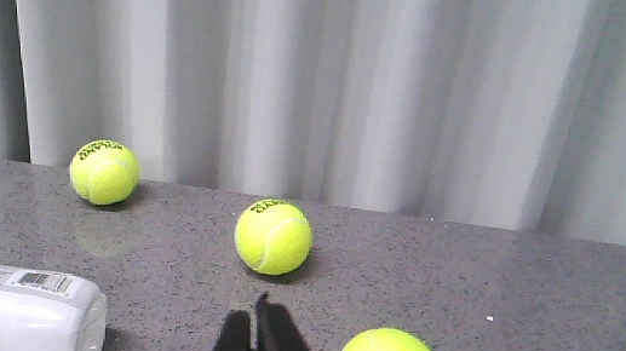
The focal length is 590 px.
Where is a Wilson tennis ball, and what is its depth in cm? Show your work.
Pixel: (103, 167)
Endpoints: (70, 172), (138, 172)
Apparent span = 138 - 70 = 68 px
True span ≈ 6.7 cm
Distance from the camera = focal length · true span / apparent span = 590 · 6.7 / 68 = 58.1 cm
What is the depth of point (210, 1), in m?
0.619
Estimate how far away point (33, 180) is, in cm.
66.7
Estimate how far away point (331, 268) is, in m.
0.553
